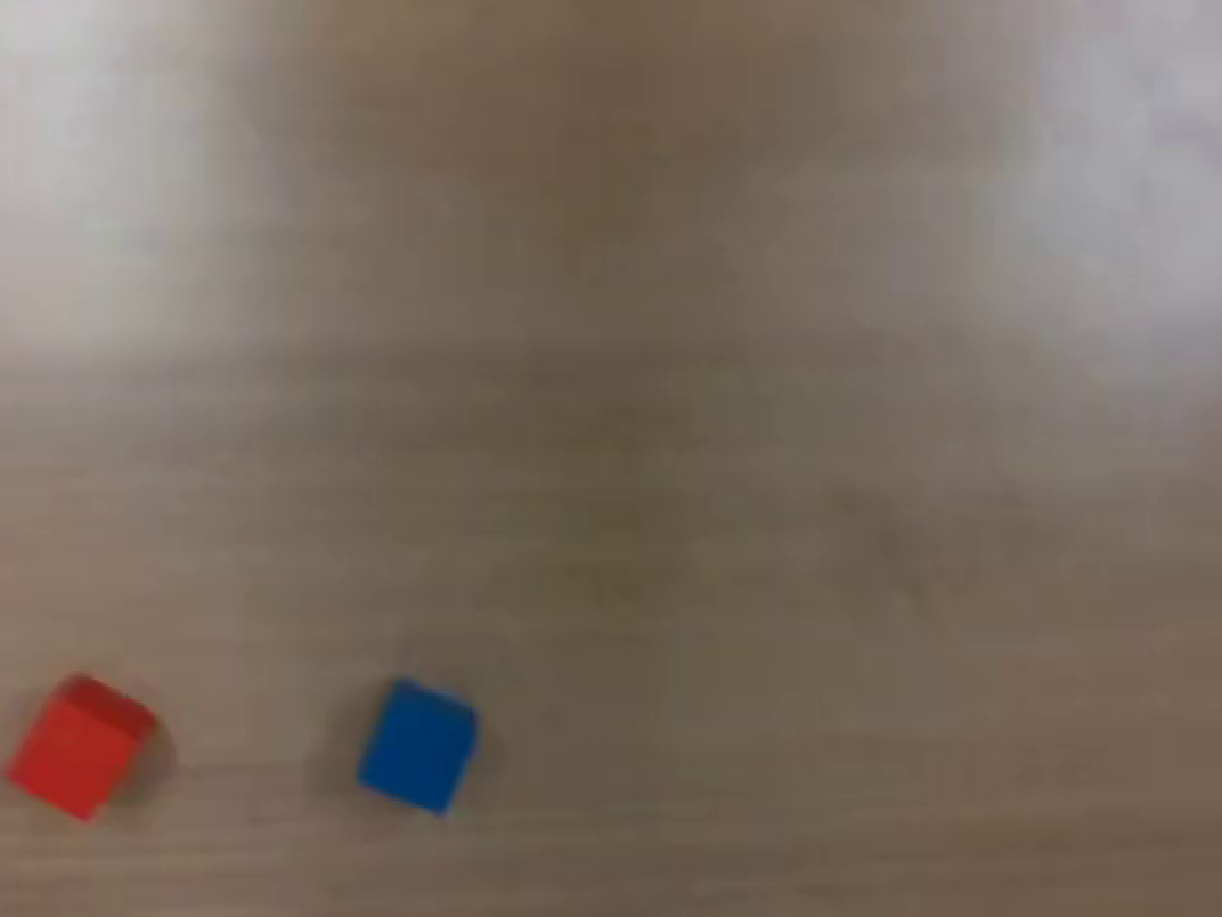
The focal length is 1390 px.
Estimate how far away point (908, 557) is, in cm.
39.5
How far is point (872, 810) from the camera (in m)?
0.40
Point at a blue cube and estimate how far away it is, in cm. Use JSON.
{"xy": [422, 747], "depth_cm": 37.1}
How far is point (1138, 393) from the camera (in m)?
0.39
